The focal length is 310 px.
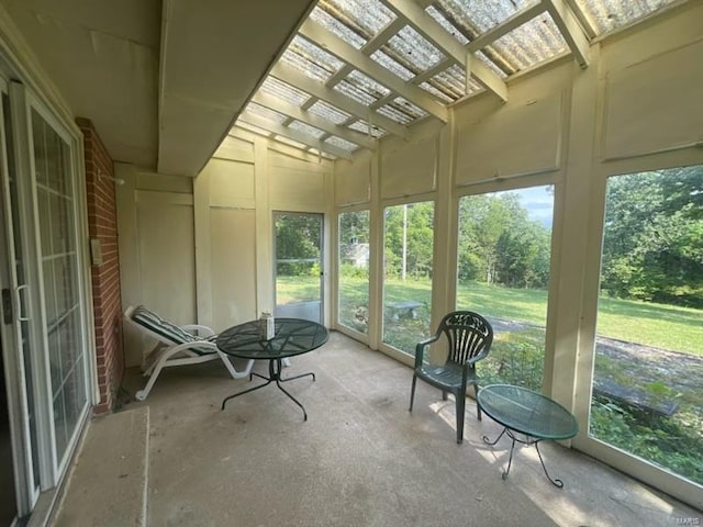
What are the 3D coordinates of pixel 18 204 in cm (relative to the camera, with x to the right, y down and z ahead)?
(-150, -27, 138)

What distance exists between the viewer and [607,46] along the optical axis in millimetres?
1887

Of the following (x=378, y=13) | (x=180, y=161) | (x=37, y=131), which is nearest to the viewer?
(x=37, y=131)

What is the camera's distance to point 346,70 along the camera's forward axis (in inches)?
95.1

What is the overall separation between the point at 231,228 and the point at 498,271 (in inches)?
127

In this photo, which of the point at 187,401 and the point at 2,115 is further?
the point at 187,401

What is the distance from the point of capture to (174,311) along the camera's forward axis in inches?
151

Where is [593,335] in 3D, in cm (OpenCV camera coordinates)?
(164, 49, 207)

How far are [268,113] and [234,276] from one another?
2.09m

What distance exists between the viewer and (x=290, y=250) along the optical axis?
4520 millimetres

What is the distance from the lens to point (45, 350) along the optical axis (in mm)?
1531

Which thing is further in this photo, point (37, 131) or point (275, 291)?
point (275, 291)

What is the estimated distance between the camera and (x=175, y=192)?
3736 millimetres

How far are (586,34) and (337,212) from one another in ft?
10.9

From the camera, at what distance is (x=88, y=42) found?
4.35 feet

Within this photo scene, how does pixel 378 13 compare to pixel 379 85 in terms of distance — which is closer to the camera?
pixel 378 13

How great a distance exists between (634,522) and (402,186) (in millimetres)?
3040

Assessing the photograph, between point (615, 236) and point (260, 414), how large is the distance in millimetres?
2883

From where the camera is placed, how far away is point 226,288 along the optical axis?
161 inches

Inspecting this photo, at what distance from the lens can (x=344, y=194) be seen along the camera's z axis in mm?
4469

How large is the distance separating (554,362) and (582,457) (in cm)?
62

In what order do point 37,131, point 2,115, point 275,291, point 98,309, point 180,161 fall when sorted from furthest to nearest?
point 275,291, point 180,161, point 98,309, point 37,131, point 2,115

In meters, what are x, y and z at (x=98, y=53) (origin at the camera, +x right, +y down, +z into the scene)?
(-1.17, -0.97, 1.41)
